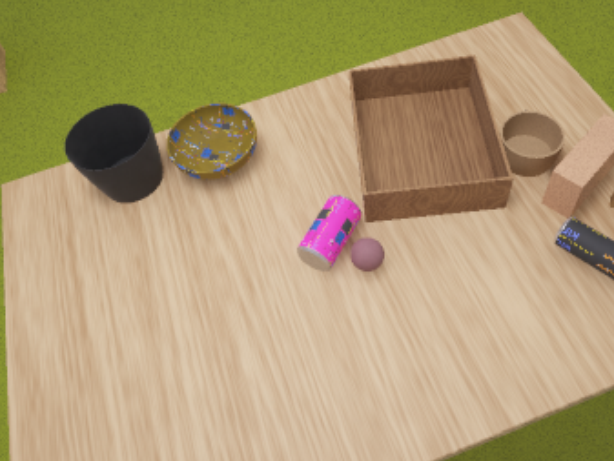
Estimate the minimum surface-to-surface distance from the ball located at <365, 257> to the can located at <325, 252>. approximately 1.5 cm
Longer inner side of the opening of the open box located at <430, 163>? approximately 29.2 cm
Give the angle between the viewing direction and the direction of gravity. approximately 32°
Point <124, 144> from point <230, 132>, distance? approximately 21.3 cm
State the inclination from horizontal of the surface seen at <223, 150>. approximately 0°
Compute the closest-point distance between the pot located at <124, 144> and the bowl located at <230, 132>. approximately 1.5 cm
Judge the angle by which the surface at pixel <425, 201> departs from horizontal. approximately 90°
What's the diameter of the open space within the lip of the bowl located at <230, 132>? approximately 16.7 cm
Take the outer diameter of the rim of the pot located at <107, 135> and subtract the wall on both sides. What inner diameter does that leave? approximately 15.6 cm
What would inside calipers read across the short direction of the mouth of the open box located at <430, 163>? approximately 23.8 cm
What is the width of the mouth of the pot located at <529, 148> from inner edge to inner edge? approximately 10.2 cm
